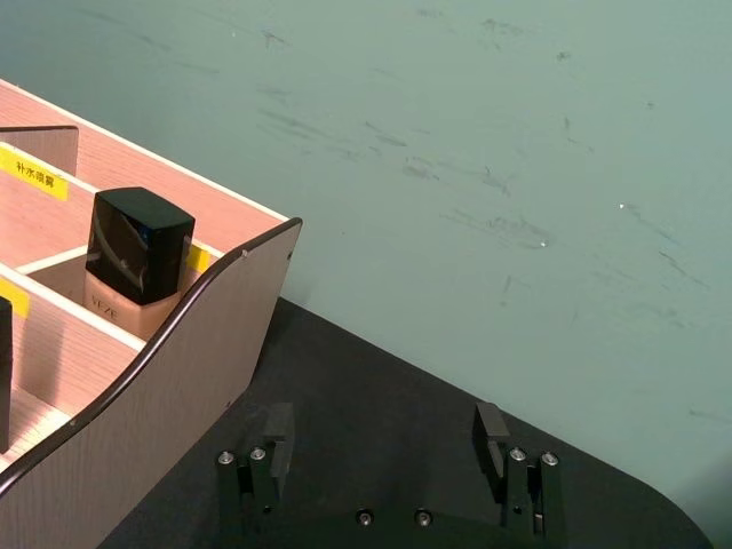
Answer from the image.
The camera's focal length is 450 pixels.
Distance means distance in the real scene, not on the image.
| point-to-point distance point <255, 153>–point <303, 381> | 21.4 centimetres |
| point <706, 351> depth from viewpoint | 35.7 centimetres |
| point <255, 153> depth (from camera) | 41.8 centimetres |
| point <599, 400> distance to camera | 39.7 centimetres |
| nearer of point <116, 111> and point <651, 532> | point <651, 532> |
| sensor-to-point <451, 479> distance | 32.0 centimetres |
